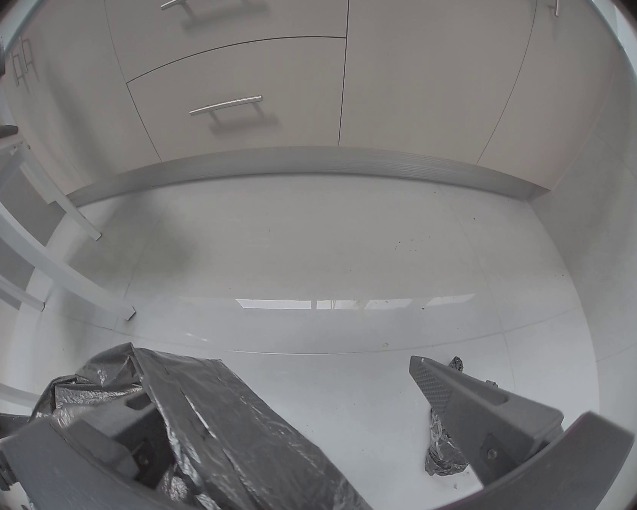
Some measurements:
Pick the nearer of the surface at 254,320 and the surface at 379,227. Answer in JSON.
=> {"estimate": "surface at 254,320"}
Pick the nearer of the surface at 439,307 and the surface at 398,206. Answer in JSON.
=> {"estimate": "surface at 439,307"}
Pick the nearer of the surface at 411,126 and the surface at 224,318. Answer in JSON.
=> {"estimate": "surface at 224,318"}
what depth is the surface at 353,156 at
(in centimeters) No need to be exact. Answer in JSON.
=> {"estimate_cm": 48}
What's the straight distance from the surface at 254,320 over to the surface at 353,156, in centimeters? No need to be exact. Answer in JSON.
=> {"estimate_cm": 45}
